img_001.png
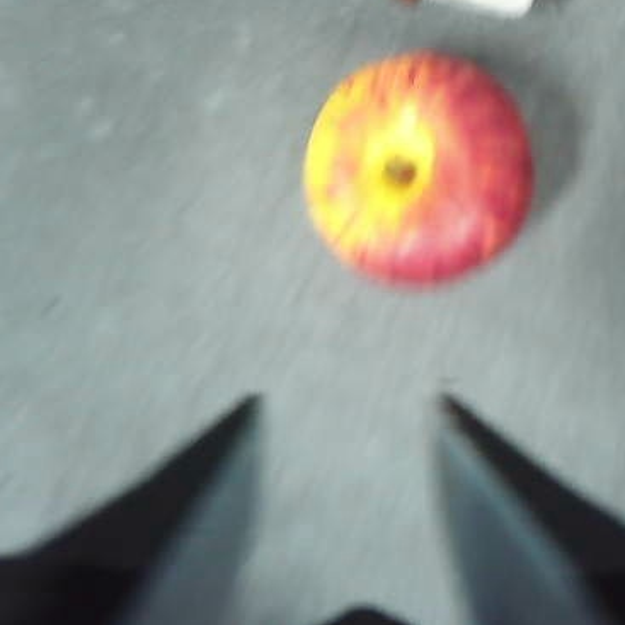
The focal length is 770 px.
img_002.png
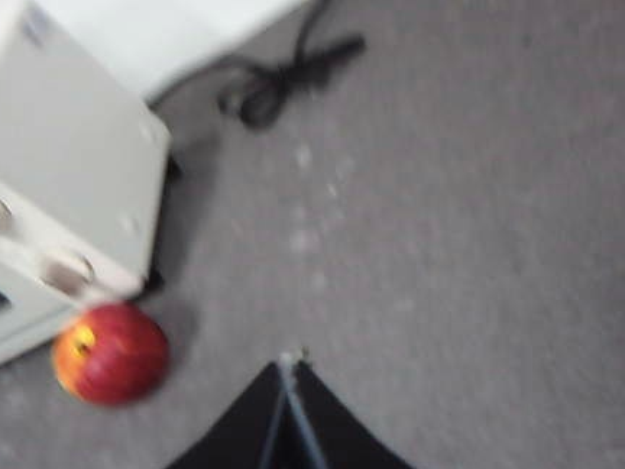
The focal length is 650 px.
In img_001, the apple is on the right.
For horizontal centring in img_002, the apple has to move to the right.
